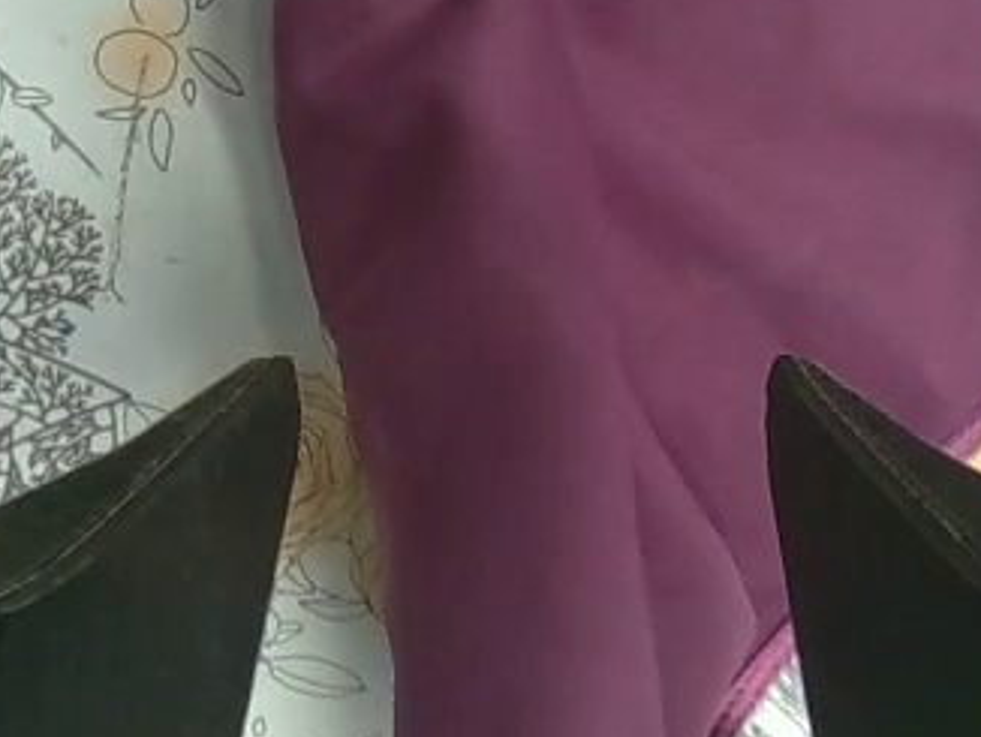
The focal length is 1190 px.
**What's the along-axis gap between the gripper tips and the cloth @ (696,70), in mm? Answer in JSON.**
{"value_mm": 82}

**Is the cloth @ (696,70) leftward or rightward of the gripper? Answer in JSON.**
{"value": "right"}

